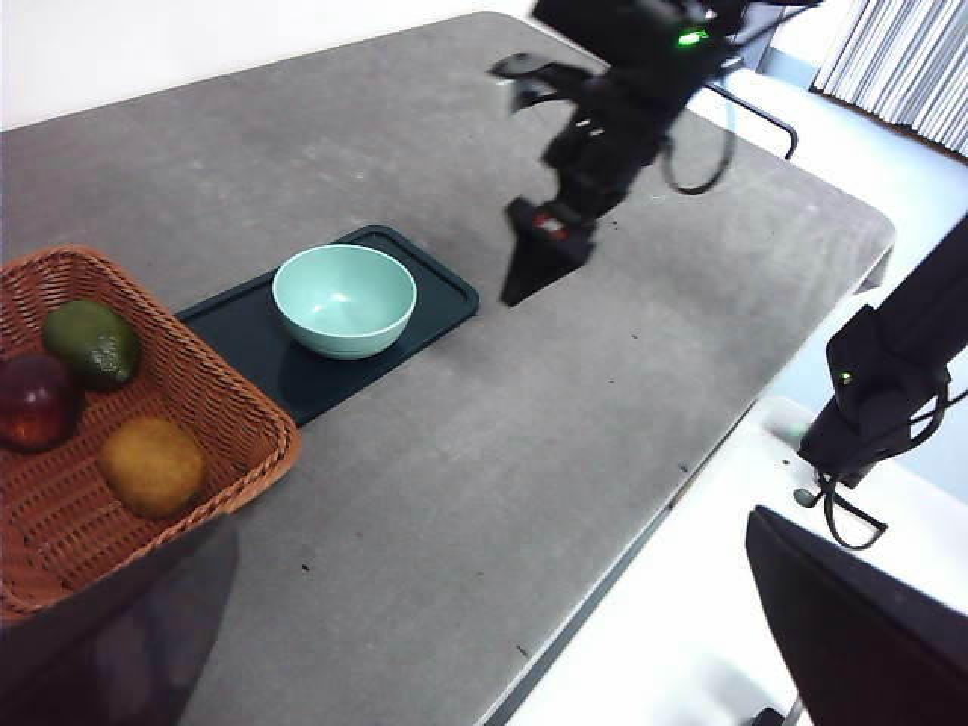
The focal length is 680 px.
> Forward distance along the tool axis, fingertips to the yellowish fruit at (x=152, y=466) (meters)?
roughly 0.293 m
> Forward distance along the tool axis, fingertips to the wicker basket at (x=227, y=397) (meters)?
roughly 0.352 m
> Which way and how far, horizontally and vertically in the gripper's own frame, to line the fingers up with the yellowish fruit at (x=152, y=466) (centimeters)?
22.5 cm left and 14.9 cm down
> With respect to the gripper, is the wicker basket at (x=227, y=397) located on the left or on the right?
left
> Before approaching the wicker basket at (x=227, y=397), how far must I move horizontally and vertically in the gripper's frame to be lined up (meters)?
0.194 m left and 0.125 m down
